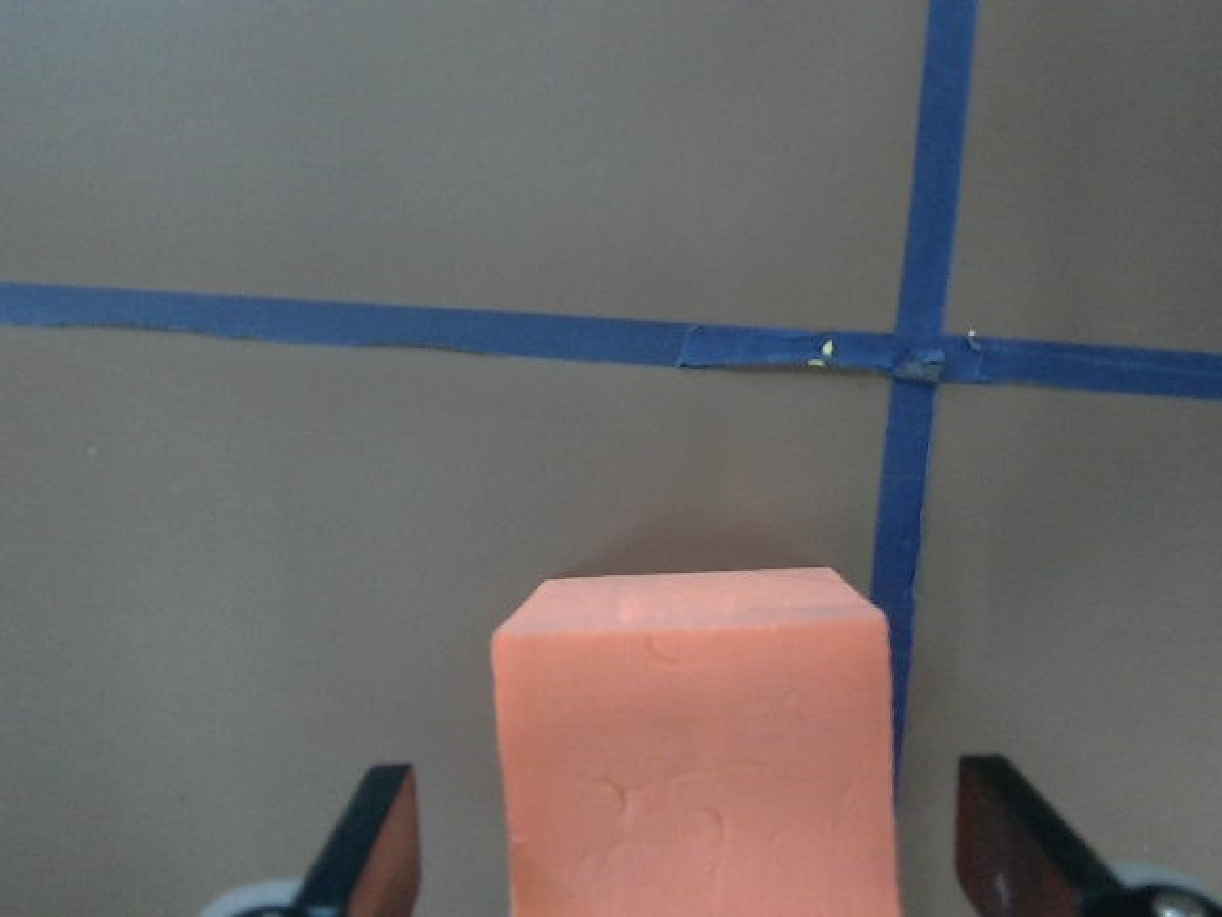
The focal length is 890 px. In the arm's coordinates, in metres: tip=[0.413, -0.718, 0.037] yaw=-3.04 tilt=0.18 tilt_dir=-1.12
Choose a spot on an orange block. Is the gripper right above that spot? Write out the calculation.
Orange block: pixel (694, 721)
Going straight down, the gripper lands at: (680, 781)
Error right in the picture ≈ 0.003 m
Error up in the picture ≈ 0.018 m
Picture right, in the arm's axes = (cos(yaw), sin(yaw)) = (cos(-3.04), sin(-3.04)) = (-0.995, -0.101)
Picture up, in the arm's axes = (-sin(yaw), cos(yaw)) = (0.101, -0.995)
Move = error right * picture right + error up * picture up = 0.003 * (-0.995, -0.101) + 0.018 * (0.101, -0.995) = (-0.001, -0.018) m
Target = tip + move = (0.413, -0.718) + (-0.001, -0.018) = (0.412, -0.736) m
Distance to move = sqrt((-0.001)^2 + (-0.018)^2) = 0.018 m
Lined up (within 0.02 m)? 0.018 < 0.02, so yes
